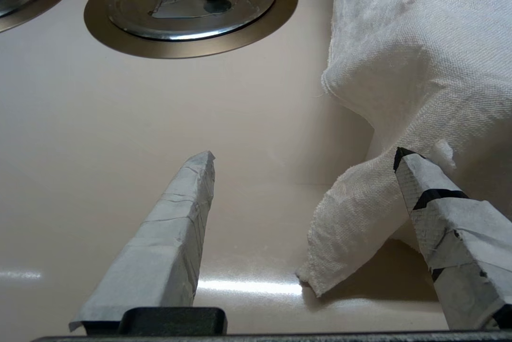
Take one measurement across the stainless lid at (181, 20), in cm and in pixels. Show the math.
Real size ≈ 19.4 cm
Edge pixels: (110, 20), (254, 20)
Apparent size = 254 - 110 = 144 px
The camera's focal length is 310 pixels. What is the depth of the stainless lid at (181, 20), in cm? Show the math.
Depth = focal length * real size / apparent size = 310 * 19.4 / 144 = 41.8 cm
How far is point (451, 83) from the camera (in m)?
0.127
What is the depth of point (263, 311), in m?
0.204
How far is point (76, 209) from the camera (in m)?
0.250
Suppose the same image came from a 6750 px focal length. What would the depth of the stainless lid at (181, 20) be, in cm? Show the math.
Depth = focal length * real size / apparent size = 6750 * 19.4 / 144 = 909.4 cm
